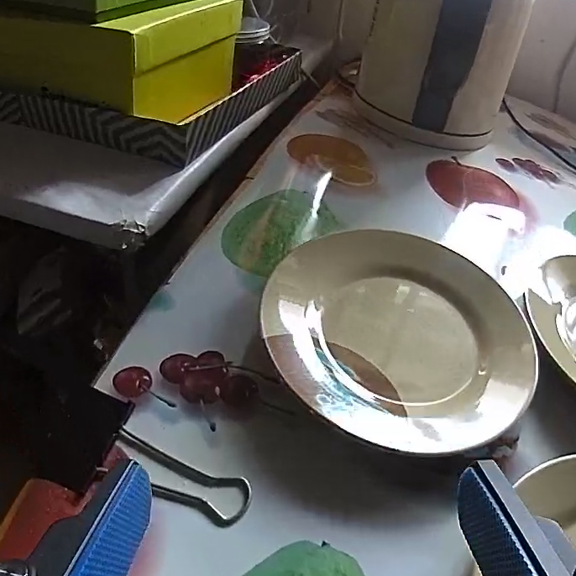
**Question:** Imagine someone sliding the striped tray near column 175, row 143 over to the beige plate near column 389, row 332. Right or left, in the image?
**Answer:** right

**Question:** Is the width of the beige plate near column 389, row 332 over 0.3 m?
**Answer:** no

**Question:** The striped tray near column 175, row 143 won't move. To reach it, does the beige plate near column 389, row 332 go up or down in the image?
**Answer:** up

